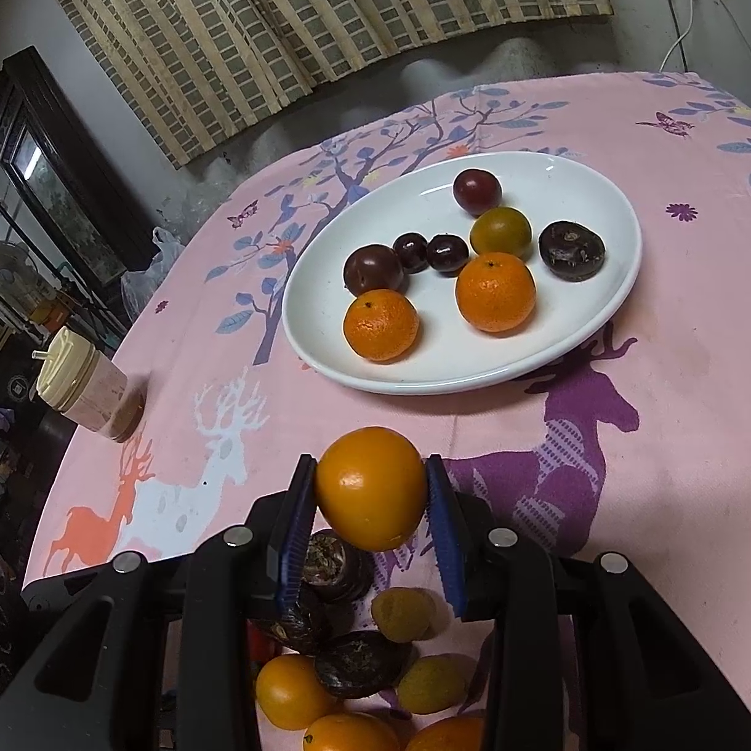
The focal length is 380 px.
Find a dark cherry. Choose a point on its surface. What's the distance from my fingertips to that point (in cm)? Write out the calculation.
Where the fingertips would meet: pixel (375, 474), depth ≈ 12.9 cm
Dark cherry: pixel (446, 249), depth ≈ 24.1 cm
Forward = object depth − fingertip depth = 24.1 − 12.9 = 11.2 cm
Right of the fingertips ≈ 4.9 cm
Down from the fingertips ≈ -11.7 cm
Straight-line distance = √(forward² + right² + down²) = √(11.2² + 4.9² + (-11.7)²) = 16.9 cm
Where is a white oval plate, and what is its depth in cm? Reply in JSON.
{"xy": [453, 357], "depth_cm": 21.2}
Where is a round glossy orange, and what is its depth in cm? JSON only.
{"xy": [278, 685], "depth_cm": 11.7}
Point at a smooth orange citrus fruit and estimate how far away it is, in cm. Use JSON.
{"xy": [370, 482], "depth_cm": 10.4}
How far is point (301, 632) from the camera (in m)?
0.131
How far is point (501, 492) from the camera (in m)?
0.161
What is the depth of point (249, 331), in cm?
33.6
